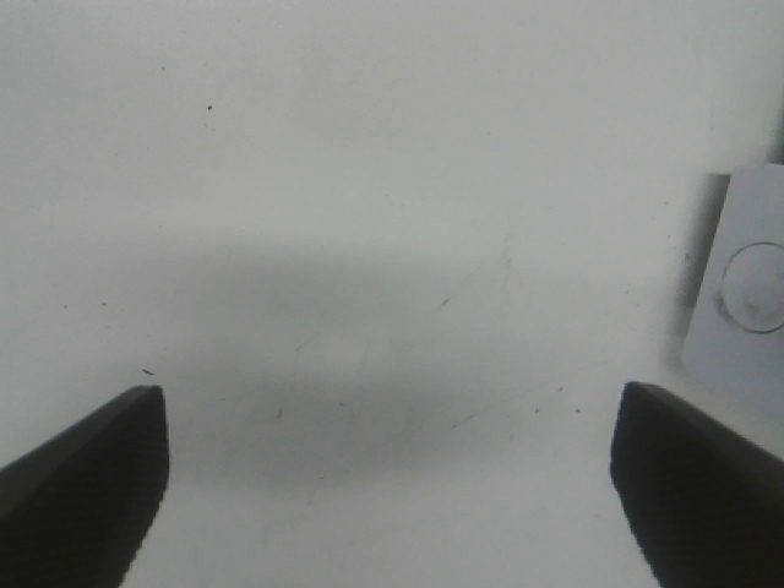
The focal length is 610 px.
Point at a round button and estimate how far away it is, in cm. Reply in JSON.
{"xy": [752, 284], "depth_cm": 25.0}
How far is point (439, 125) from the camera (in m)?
0.241
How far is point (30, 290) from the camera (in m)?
0.214
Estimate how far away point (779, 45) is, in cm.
27.5
